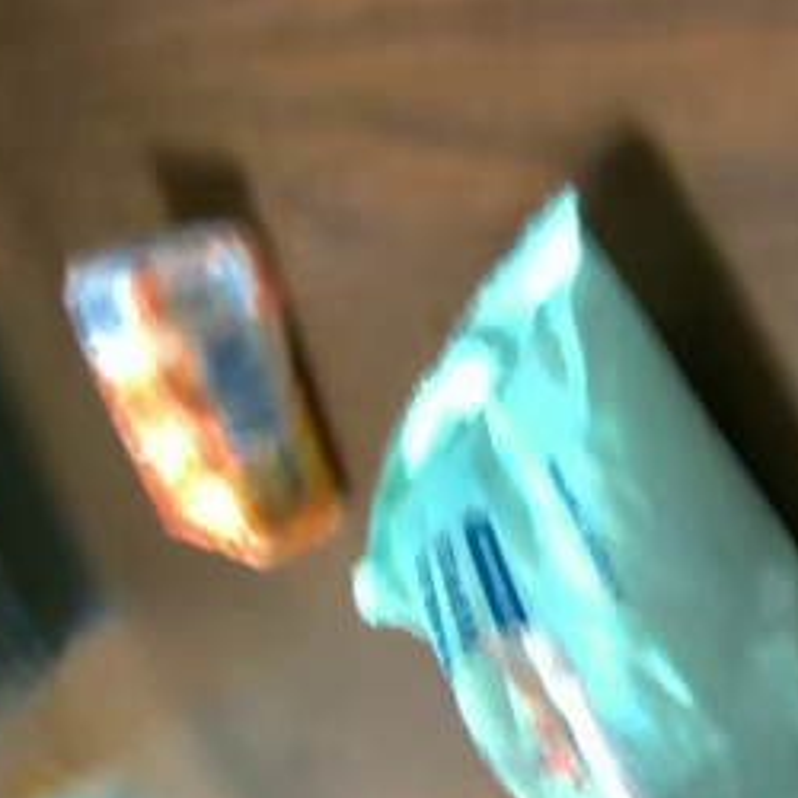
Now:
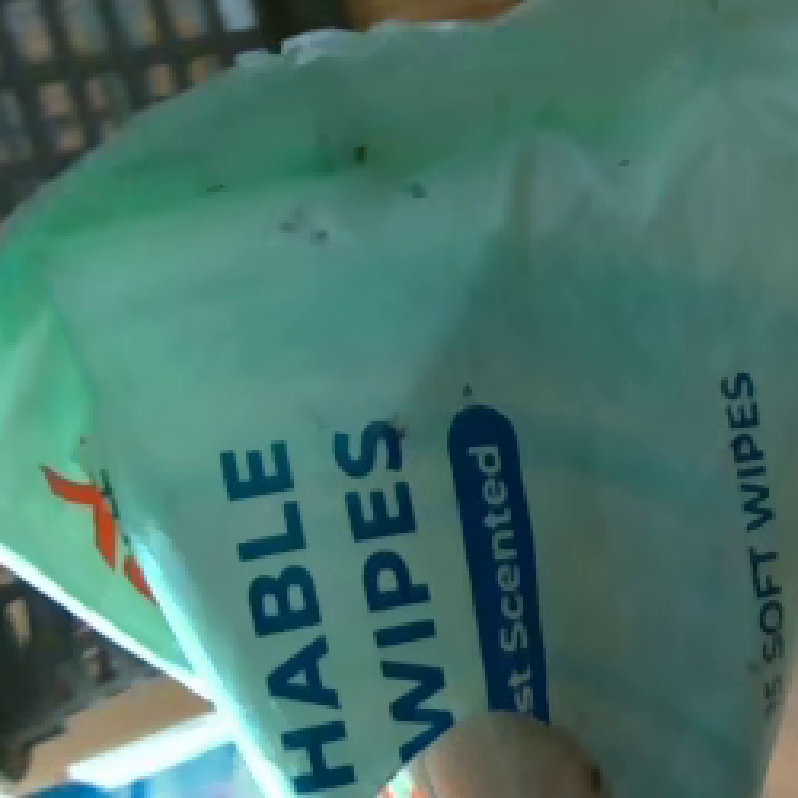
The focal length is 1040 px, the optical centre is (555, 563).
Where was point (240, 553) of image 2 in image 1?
moved
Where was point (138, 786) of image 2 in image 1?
out of view
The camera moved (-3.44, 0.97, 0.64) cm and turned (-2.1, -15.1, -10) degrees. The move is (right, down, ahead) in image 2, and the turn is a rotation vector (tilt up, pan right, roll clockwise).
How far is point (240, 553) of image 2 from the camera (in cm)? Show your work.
Match in image 1: it moved, so can't triangulate
Depth by eye ~ 6.3 cm
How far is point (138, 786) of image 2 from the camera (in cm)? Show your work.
Match in image 1: out of view, so can't triangulate
Depth by eye ~ 102.2 cm
